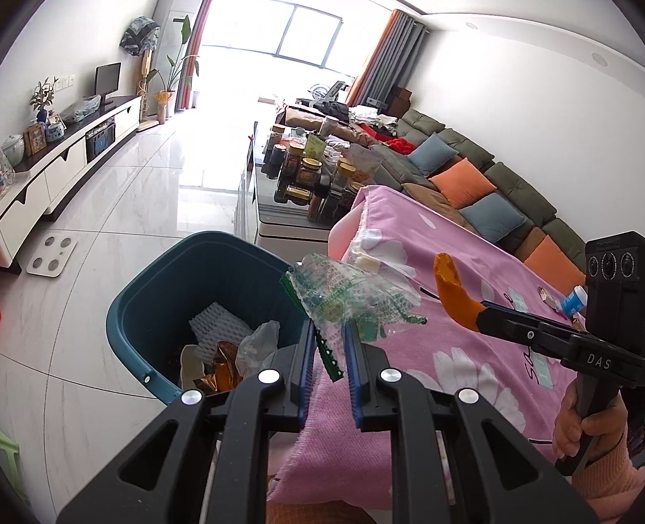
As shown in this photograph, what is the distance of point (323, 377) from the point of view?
0.488 feet

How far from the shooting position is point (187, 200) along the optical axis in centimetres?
131.8

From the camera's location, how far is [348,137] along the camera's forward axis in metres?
2.080

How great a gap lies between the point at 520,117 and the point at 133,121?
3.478 metres

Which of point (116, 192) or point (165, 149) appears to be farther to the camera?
point (165, 149)

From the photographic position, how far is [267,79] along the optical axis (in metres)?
3.442

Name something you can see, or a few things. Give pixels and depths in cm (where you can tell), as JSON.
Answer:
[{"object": "small blue-capped bottle", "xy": [574, 302]}, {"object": "low coffee table", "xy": [283, 211], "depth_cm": 83.7}, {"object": "peel", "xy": [450, 294], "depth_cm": 13.4}, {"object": "teal trash bin", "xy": [160, 285], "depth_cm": 20.9}, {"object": "long sofa", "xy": [521, 194], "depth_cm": 134.1}]

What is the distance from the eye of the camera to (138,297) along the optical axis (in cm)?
18.1

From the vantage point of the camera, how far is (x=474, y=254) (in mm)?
374

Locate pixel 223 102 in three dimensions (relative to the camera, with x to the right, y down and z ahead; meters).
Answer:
(-1.596, -2.510, 3.220)

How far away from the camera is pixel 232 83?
3.292m

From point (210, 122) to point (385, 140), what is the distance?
199.6 centimetres

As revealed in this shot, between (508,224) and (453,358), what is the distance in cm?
155.9

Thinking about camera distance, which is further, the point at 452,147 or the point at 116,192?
the point at 452,147

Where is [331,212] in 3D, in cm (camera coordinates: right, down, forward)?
(3.5, -19.2, 97.1)

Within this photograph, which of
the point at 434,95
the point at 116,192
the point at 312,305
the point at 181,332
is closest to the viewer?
the point at 312,305

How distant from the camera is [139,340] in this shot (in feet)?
0.608

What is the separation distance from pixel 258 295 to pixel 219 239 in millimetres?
77
